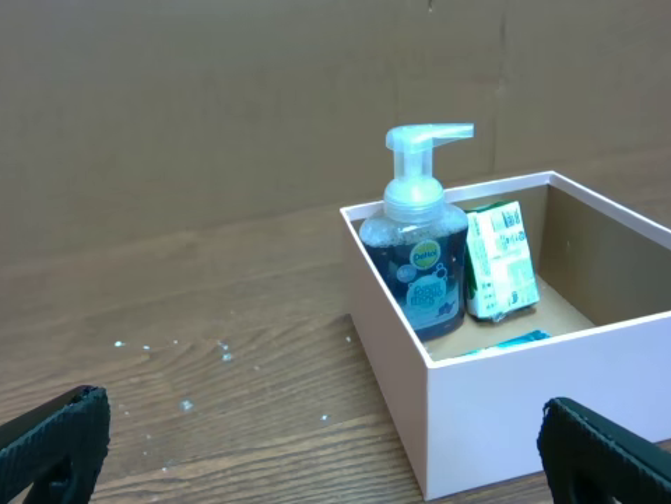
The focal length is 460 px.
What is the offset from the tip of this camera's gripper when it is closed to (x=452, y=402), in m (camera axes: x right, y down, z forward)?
(0.059, 0.037, 0.120)

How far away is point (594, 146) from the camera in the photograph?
27.22 inches

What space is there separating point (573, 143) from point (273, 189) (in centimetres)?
45.0

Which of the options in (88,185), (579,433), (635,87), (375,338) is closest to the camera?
(579,433)

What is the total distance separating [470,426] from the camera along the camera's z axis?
8.89 inches

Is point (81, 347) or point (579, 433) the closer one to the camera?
point (579, 433)

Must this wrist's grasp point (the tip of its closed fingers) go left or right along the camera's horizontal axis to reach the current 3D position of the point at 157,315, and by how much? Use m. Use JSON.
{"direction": "left", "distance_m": 0.170}

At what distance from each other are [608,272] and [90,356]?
429 mm

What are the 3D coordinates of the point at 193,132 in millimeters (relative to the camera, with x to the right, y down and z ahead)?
(-175, -147, 553)

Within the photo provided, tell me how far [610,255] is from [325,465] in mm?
249

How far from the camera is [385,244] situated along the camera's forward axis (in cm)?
32.0

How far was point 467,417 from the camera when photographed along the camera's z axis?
0.729ft

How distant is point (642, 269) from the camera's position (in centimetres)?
30.7

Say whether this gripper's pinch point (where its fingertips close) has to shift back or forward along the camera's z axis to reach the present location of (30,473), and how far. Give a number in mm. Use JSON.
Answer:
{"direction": "back", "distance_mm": 25}

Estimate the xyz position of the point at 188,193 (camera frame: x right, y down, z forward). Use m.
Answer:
(-0.193, -0.076, 0.587)

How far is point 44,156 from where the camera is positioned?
20.74 inches

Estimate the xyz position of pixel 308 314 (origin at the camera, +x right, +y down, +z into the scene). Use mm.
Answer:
(-25, 57, 415)

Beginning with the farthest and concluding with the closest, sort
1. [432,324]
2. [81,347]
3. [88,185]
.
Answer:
[88,185]
[81,347]
[432,324]

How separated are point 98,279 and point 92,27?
10.88 inches

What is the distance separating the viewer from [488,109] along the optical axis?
2.054ft

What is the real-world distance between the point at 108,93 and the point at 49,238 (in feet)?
0.679

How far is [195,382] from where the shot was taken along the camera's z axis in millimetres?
352

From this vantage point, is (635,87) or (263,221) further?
(635,87)

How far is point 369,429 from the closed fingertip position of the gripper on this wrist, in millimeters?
221

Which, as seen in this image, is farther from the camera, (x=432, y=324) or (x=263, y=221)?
(x=263, y=221)

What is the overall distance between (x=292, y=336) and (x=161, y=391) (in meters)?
0.113

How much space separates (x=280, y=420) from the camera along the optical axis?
12.25 inches
